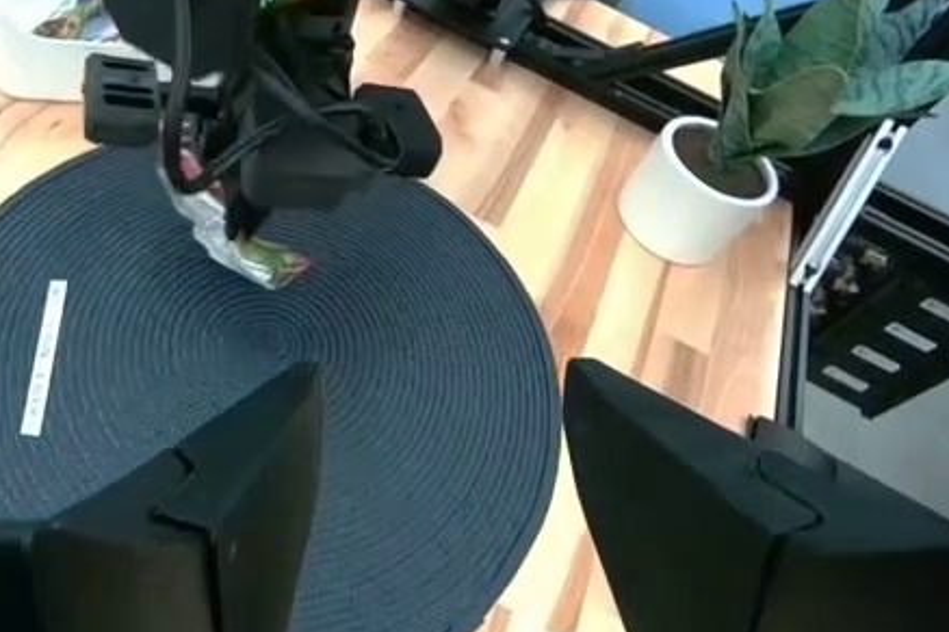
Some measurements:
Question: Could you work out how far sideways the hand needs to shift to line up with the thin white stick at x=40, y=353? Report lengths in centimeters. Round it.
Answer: left by 20 centimeters

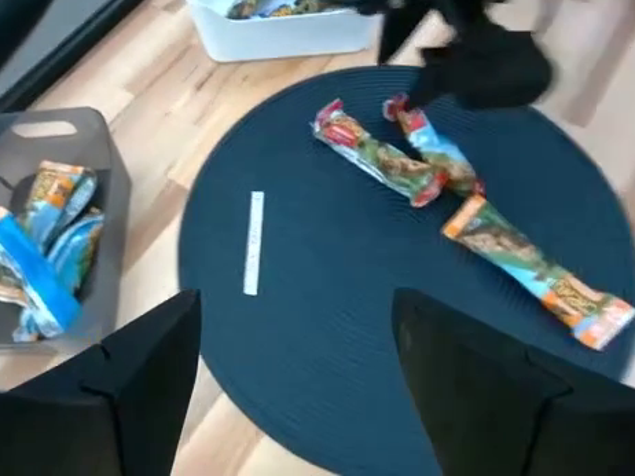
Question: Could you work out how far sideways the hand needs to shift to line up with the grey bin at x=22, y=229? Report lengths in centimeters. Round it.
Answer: left by 21 centimeters

